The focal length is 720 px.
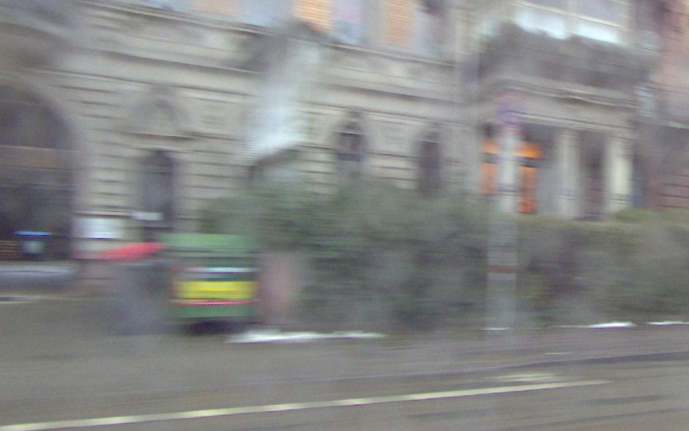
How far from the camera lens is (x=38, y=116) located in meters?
23.4

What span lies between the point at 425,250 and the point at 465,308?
1.18m

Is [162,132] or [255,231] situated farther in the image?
[162,132]

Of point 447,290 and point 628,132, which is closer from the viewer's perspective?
point 447,290

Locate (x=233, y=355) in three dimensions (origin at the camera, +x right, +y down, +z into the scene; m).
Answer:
(-1.27, 1.58, 8.70)

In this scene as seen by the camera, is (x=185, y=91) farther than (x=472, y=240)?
Yes

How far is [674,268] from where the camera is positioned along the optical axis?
13802 millimetres

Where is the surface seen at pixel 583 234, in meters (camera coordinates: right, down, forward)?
(4.50, 0.34, 13.07)

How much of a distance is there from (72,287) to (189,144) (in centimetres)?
386

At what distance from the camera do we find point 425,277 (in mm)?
11776

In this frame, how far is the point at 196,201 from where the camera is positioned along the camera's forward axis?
16.3 metres

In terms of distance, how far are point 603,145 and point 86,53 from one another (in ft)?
40.8

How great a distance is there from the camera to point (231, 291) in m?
11.1

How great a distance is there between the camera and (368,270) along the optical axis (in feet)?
37.9

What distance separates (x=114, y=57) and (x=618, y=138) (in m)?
12.2

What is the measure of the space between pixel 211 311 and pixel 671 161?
51.6 feet

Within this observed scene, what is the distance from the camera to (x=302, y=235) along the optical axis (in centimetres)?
1120

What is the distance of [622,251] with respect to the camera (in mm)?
13346

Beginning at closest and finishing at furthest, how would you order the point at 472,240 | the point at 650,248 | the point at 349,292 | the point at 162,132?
the point at 349,292 < the point at 472,240 < the point at 650,248 < the point at 162,132

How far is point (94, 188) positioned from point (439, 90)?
8.46m

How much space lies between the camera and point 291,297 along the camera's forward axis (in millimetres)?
11099

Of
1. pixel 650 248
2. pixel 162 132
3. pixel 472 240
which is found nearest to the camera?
pixel 472 240

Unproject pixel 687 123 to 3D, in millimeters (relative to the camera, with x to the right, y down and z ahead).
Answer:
(10382, -2728, 20743)
